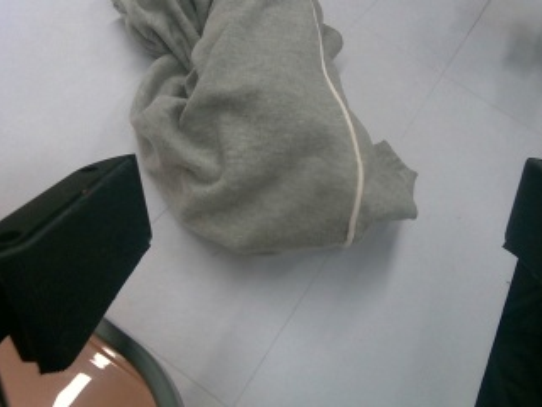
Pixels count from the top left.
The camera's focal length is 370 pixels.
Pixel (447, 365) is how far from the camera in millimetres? 192
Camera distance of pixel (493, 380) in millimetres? 265
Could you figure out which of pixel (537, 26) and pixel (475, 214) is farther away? pixel (537, 26)
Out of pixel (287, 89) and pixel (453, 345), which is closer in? pixel (287, 89)
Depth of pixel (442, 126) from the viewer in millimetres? 278
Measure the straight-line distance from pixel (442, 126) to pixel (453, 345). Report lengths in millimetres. 166
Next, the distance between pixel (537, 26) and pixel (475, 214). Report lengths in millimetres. 281
